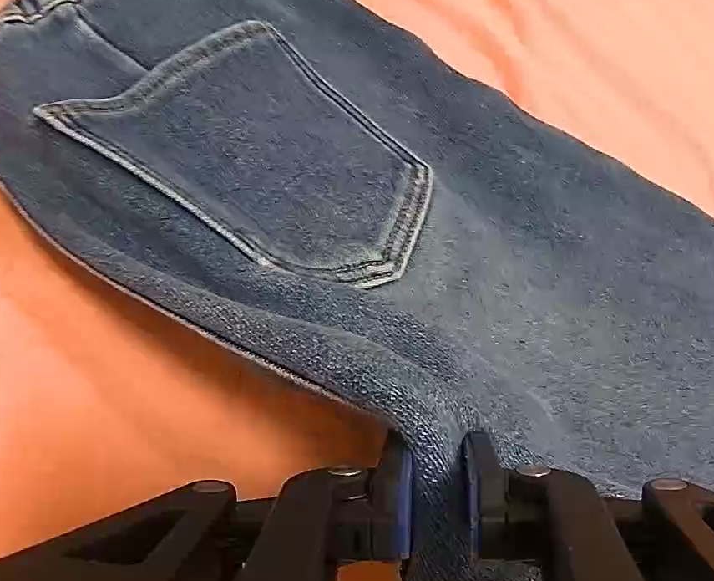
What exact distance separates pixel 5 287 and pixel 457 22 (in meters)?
0.322

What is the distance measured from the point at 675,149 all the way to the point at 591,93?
70mm

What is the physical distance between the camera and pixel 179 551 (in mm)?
75

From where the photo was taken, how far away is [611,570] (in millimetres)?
67

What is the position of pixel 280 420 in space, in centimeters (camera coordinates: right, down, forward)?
(-3.0, 5.0, 23.6)

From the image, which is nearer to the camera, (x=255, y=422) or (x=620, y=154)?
(x=255, y=422)

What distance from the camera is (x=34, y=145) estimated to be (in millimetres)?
218

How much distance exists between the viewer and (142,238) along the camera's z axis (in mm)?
201

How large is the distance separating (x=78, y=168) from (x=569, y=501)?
7.81 inches

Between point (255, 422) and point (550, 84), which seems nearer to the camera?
point (255, 422)

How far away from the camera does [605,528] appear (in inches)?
3.08

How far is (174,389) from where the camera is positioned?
23.5 centimetres

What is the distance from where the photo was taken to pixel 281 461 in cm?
22.7

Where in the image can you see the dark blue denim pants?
(292, 171)

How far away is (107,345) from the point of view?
23.8 centimetres

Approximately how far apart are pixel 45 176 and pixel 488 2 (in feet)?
1.096

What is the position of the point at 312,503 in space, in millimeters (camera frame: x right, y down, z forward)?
(-7, 33, 93)

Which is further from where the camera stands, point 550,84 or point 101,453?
point 550,84
